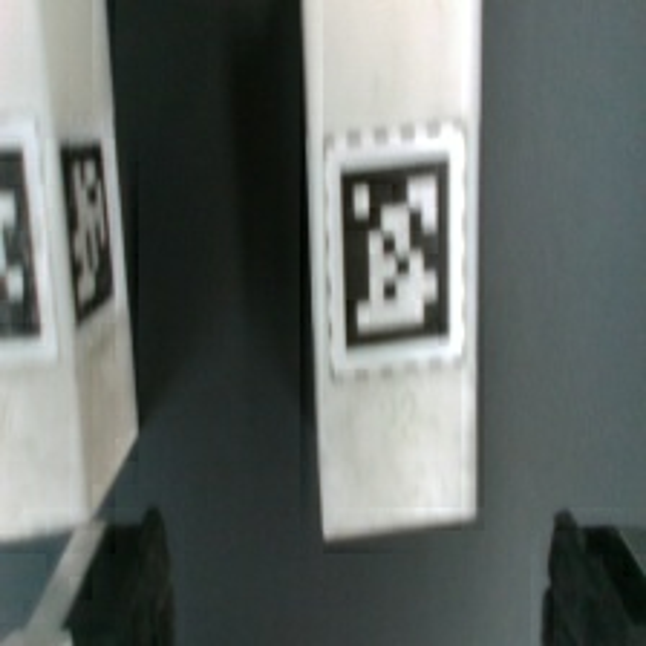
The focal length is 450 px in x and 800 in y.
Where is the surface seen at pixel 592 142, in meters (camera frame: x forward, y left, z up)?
(0.115, -0.067, 0.025)

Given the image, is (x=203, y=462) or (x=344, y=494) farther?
(x=203, y=462)

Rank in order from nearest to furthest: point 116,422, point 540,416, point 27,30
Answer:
point 27,30, point 116,422, point 540,416

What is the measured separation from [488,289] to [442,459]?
39 mm

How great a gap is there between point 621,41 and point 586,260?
0.103 feet

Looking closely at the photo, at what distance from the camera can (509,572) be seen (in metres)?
0.128

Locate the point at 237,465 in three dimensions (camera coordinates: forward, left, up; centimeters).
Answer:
(11.9, 2.3, -2.2)

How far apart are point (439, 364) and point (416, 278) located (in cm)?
1.1

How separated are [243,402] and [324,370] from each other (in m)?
0.038

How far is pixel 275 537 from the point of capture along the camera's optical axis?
12.2 centimetres

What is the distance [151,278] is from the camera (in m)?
0.111

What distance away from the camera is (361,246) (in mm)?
84

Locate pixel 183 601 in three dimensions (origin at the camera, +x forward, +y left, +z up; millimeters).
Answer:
(122, 39, -43)

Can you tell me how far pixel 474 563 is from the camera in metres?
0.127

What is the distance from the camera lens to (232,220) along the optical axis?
0.111m

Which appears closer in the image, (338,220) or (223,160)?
(338,220)

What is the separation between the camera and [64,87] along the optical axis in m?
0.083

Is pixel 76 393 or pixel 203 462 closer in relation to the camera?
pixel 76 393

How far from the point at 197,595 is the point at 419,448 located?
6.8 centimetres

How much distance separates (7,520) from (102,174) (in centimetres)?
4.3

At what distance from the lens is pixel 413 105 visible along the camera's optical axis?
0.267 ft

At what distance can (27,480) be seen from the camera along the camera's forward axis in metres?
0.084

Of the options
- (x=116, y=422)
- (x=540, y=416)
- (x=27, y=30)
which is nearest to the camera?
(x=27, y=30)
